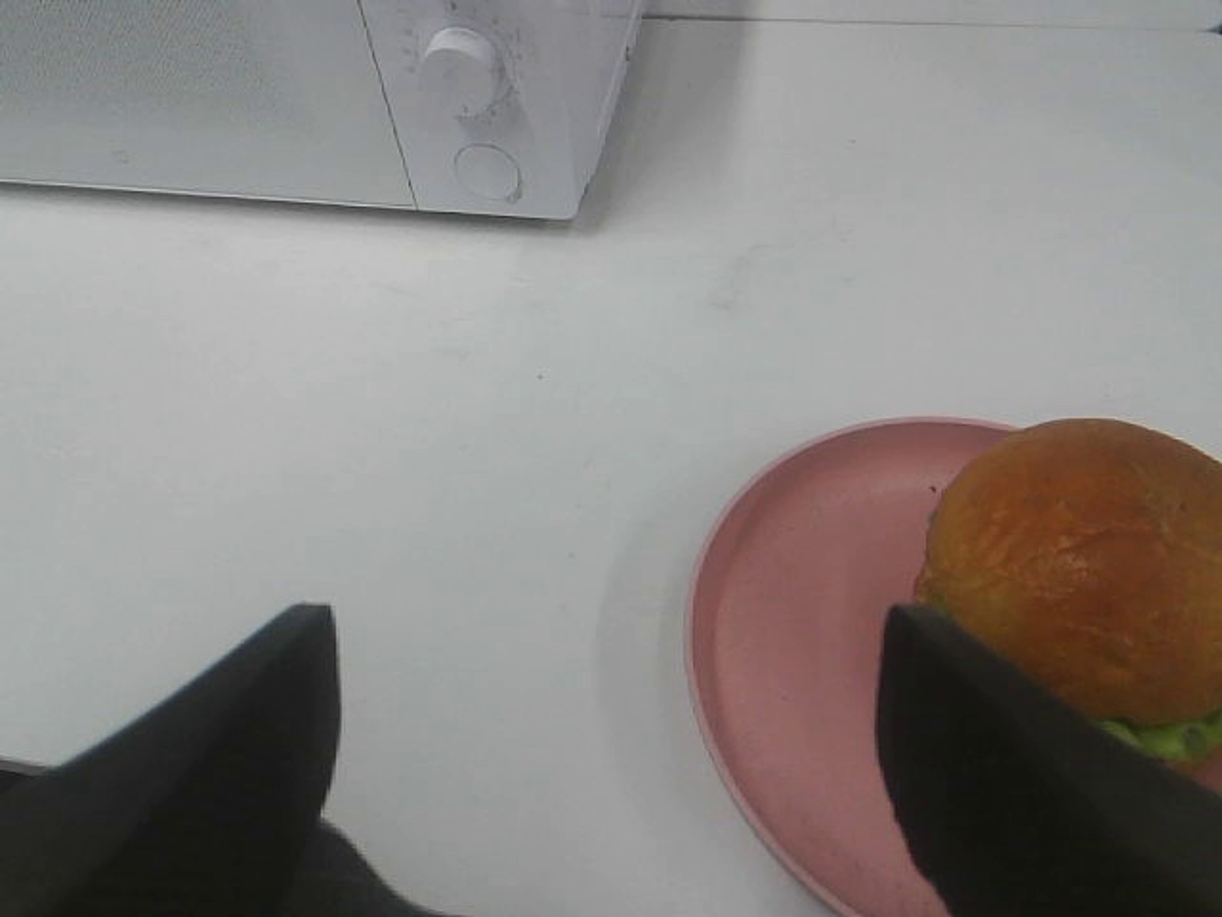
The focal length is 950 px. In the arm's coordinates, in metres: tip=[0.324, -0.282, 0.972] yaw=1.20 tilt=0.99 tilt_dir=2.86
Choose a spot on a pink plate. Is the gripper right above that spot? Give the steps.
Pink plate: pixel (802, 575)
Going straight down, the gripper lands: below the picture
Gap right in the picture ≈ 0.054 m
Gap up in the picture ≈ 0.129 m
Picture right, in the arm's axes = (cos(yaw), sin(yaw)) = (cos(1.20), sin(1.20)) = (0.362, 0.932)
Picture up, in the arm's axes = (-sin(yaw), cos(yaw)) = (-0.932, 0.362)
Move = gap right × picture right + gap up × picture up = 0.054 × (0.362, 0.932) + 0.129 × (-0.932, 0.362) = (-0.101, 0.097) m
New position = tip + move = (0.324, -0.282) + (-0.101, 0.097) = (0.223, -0.185) m
Distance to move = √((-0.101)² + 0.097²) = 0.140 m
Lined up (within 0.02 m)? 0.140 ≥ 0.02, so no
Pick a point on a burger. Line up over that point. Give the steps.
Burger: pixel (1079, 562)
Going straight down, the gripper lands: below the picture
Gap right in the picture ≈ 0.124 m
Gap up in the picture ≈ 0.087 m
Picture right, in the arm's axes = (cos(yaw), sin(yaw)) = (cos(1.20), sin(1.20)) = (0.362, 0.932)
Picture up, in the arm's axes = (-sin(yaw), cos(yaw)) = (-0.932, 0.362)
Move = gap right × picture right + gap up × picture up = 0.124 × (0.362, 0.932) + 0.087 × (-0.932, 0.362) = (-0.036, 0.147) m
New position = tip + move = (0.324, -0.282) + (-0.036, 0.147) = (0.288, -0.135) m
Distance to move = √((-0.036)² + 0.147²) = 0.151 m
Lined up before the move (within 0.02 m)? 0.151 ≥ 0.02, so no
